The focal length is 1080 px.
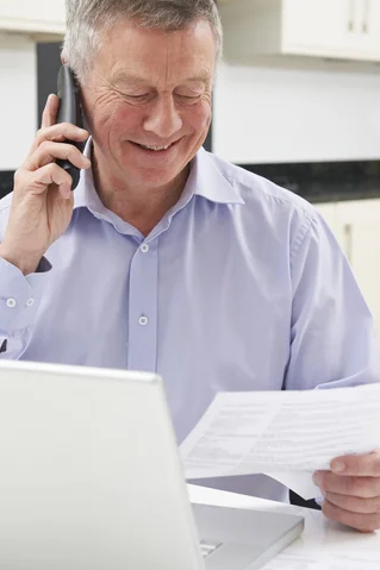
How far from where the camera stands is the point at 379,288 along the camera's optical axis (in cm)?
473

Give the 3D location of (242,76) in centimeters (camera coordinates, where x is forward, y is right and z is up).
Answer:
(481, 23, 93)

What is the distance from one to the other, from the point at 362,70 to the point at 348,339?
13.3ft

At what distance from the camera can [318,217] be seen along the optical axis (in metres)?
1.70

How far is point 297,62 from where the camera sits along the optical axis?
16.6ft

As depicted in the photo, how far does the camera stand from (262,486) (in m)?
1.60

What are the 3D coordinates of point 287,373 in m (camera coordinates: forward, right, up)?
(1.65, 0.15, -0.13)

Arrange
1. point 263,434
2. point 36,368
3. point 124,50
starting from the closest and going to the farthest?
point 36,368 < point 263,434 < point 124,50

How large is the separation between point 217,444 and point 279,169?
3989mm

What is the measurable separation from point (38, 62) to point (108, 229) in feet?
8.24

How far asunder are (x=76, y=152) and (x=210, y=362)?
1.21 feet

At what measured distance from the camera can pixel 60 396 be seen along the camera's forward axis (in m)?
0.87

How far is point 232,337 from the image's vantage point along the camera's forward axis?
1620 mm

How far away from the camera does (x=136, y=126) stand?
1.54m

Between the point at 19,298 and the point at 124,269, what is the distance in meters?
0.19

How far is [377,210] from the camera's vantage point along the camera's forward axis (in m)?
4.64

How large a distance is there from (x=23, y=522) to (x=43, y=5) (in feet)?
9.31

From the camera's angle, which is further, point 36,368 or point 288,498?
point 288,498

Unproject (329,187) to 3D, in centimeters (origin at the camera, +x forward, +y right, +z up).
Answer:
(492, 63, 44)

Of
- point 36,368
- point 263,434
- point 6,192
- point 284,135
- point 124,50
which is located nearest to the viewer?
point 36,368

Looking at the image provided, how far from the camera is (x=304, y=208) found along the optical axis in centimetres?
170

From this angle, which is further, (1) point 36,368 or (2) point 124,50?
(2) point 124,50

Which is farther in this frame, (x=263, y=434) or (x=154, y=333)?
(x=154, y=333)
